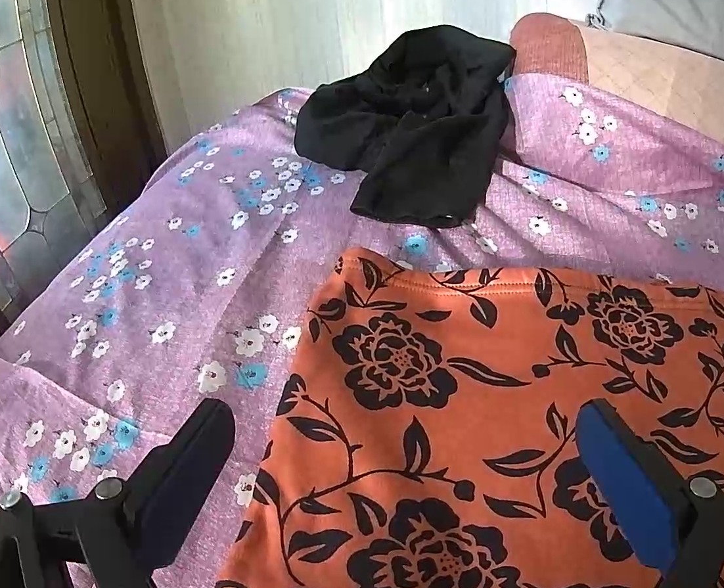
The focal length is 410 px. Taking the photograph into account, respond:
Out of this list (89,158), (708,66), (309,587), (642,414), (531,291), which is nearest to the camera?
(309,587)

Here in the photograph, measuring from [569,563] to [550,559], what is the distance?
10 mm

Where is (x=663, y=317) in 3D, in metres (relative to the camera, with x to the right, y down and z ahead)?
(0.230, 0.020, 0.246)

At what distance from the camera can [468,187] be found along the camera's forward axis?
41.5cm

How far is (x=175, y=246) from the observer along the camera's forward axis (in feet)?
1.369

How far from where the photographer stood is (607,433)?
84 millimetres

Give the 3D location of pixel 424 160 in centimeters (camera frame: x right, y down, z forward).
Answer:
(6.8, -14.8, 42.6)

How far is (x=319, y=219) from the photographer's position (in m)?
0.417

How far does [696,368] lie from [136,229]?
1.975ft

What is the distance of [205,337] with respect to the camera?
0.994 ft

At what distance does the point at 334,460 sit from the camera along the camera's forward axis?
0.200 m

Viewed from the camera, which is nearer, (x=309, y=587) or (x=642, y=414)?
(x=309, y=587)

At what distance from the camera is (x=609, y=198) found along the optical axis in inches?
15.91

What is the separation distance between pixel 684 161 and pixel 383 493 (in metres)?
0.540

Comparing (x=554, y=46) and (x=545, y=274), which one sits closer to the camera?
(x=545, y=274)

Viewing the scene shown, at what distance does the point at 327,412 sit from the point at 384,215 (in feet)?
0.785

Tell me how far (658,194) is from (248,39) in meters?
0.890

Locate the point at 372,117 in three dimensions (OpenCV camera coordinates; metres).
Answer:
(0.009, -0.199, 0.426)

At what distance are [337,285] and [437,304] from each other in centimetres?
7.4

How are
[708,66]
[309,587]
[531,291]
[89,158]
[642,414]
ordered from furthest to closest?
[89,158]
[708,66]
[531,291]
[642,414]
[309,587]

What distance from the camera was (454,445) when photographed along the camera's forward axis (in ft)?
0.675

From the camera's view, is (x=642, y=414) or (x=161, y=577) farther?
(x=642, y=414)

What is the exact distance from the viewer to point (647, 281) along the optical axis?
299 mm
